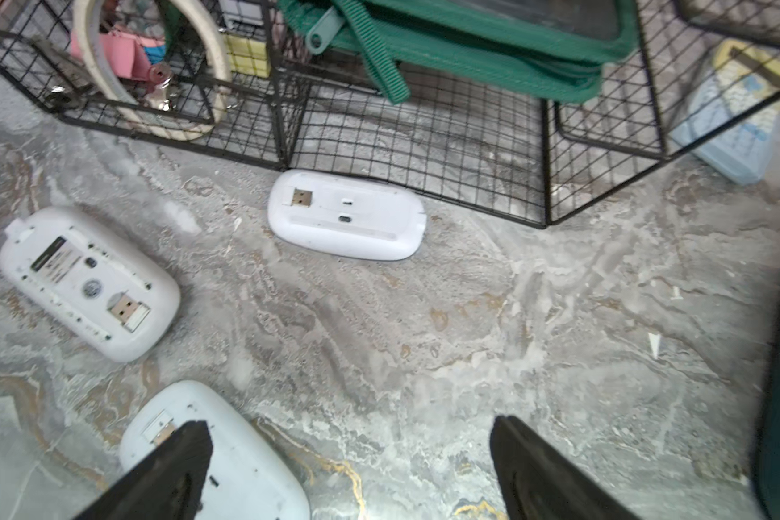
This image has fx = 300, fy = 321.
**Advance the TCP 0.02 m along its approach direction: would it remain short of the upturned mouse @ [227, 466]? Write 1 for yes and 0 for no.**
1

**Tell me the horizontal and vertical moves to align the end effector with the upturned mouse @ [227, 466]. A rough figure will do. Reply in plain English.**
I'd say 0.06 m left and 0.07 m down.

